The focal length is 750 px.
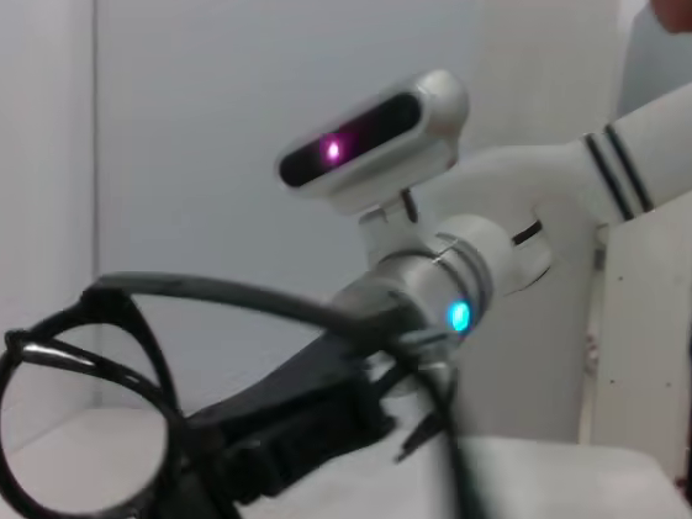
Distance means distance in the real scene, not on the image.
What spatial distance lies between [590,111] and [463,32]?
44.91 inches

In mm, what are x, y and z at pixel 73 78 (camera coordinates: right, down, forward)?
(-277, -184, 769)

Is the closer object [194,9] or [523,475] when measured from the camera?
[523,475]

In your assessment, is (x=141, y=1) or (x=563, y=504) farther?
(x=141, y=1)

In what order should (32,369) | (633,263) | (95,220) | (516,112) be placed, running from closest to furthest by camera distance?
(32,369), (95,220), (516,112), (633,263)

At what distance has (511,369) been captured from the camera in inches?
74.86

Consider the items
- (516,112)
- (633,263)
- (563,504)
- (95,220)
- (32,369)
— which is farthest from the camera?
(633,263)

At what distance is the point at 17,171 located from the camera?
671 millimetres

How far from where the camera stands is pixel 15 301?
0.675m

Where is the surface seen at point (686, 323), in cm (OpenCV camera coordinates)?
(81.7, 15.5, 183.7)

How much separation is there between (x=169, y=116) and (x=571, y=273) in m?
1.327

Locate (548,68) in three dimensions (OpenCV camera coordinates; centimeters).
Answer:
(42.0, -39.8, 159.3)

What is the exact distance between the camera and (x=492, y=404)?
6.263 ft

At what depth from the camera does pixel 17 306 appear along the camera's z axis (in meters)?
0.680

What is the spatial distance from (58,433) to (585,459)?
515 mm

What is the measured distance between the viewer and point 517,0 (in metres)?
1.467

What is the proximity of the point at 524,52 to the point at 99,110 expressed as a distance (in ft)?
3.157

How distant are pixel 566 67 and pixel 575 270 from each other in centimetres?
50.6

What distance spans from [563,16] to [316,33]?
1.012m

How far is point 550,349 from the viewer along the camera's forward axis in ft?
6.247

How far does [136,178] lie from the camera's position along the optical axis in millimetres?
811

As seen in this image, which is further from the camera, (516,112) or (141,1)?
(516,112)

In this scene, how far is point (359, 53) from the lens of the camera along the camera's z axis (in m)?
0.759
